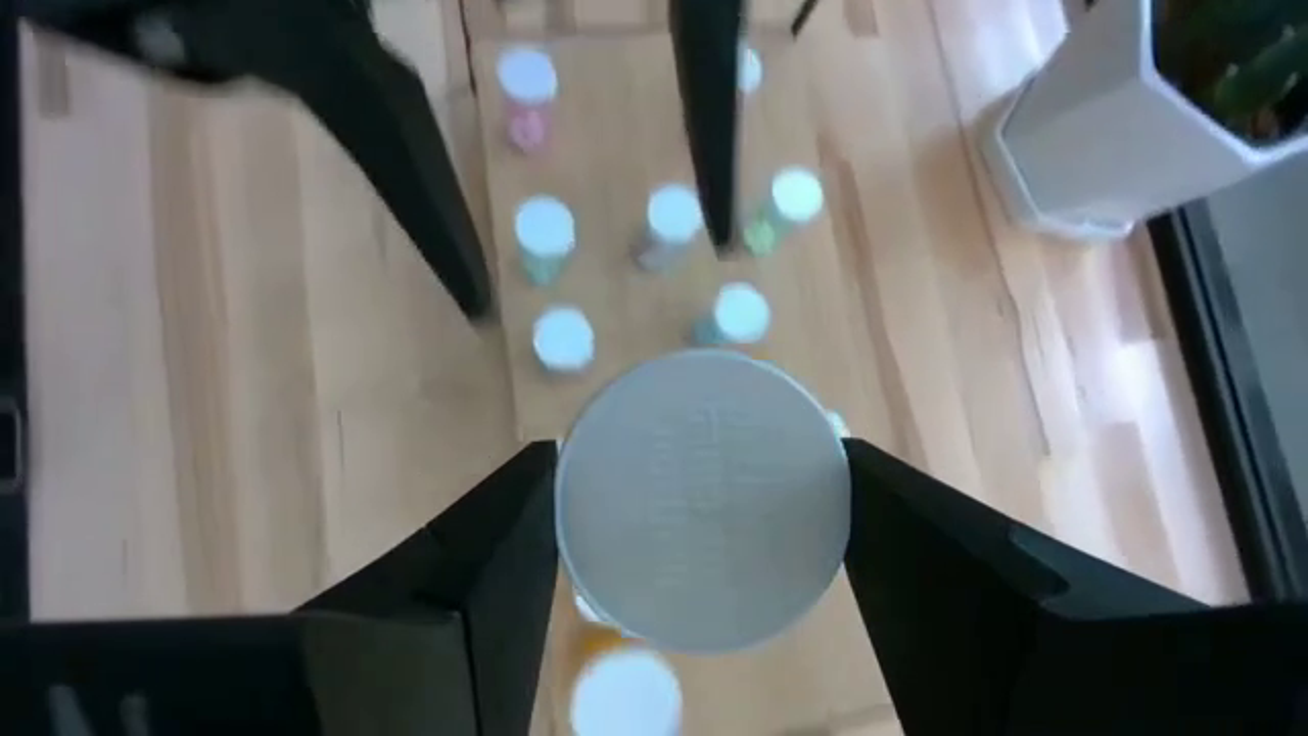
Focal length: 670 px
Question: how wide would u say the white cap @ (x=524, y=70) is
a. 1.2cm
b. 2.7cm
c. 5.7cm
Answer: b.

